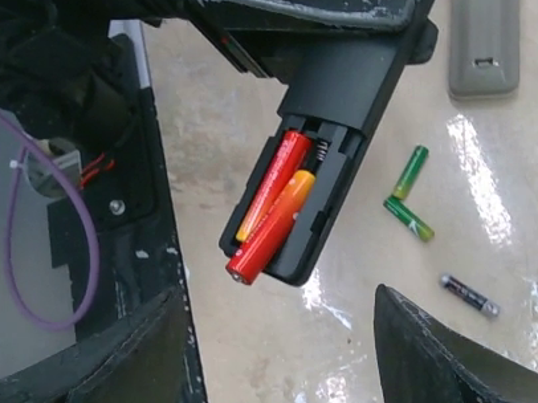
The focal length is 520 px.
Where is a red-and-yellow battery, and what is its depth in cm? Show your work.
Location: (293, 147)
Edges: (250, 235), (300, 134)
Apparent size = √((300 - 250)² + (235 - 134)²) = 113 px
True size ≈ 3.9 cm
Depth = focal length × true size / apparent size = 520 × 3.9 / 113 = 17.9 cm
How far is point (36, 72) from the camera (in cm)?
32.6
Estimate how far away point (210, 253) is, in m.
0.435
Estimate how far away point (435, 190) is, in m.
0.386
